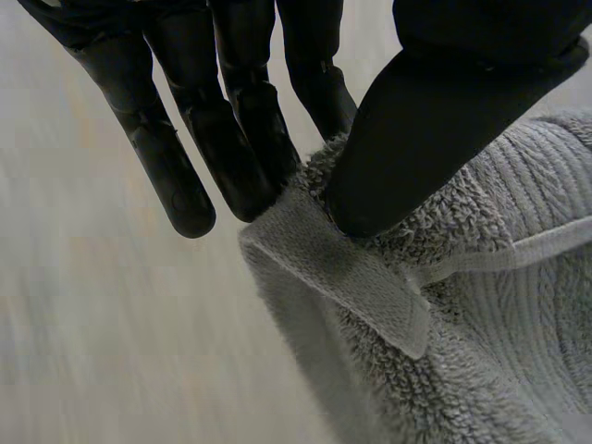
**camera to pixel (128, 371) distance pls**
19.0 inches

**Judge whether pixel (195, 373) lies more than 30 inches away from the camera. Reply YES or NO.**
NO

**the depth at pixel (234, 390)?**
20.0 inches

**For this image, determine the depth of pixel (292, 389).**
20.7 inches

